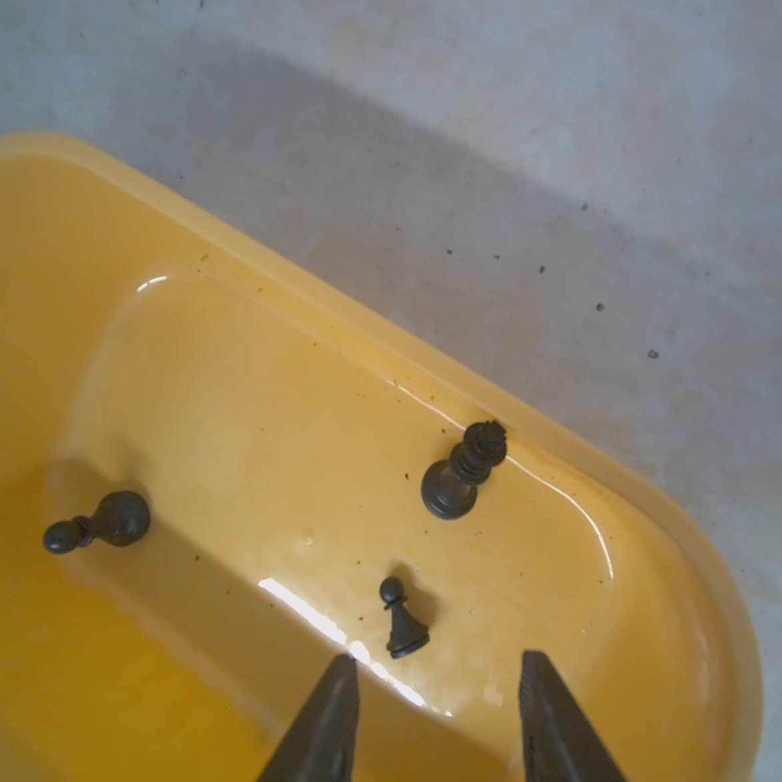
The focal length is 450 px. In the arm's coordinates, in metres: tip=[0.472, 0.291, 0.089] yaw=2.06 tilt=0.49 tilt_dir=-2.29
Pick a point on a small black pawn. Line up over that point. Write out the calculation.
Small black pawn: pixel (410, 636)
Spot straight below the gripper: (479, 549)
Offset right in the picture ~ -0.023 m
Offset up in the picture ~ -0.026 m
Picture right, in the arm's axes = (cos(yaw), sin(yaw)) = (cos(2.06), sin(2.06)) = (-0.470, 0.883)
Picture up, in the arm's axes = (-sin(yaw), cos(yaw)) = (-0.883, -0.470)
Move = offset right * picture right + offset up * picture up = -0.023 * (-0.470, 0.883) + (-0.026) * (-0.883, -0.470) = (0.034, -0.008) m
New position = tip + move = (0.472, 0.291) + (0.034, -0.008) = (0.506, 0.283) m
Length of the move = sqrt(0.034**2 + (-0.008)**2) = 0.035 m
Lined up already (within 0.02 m)? 0.035 >= 0.02, so no
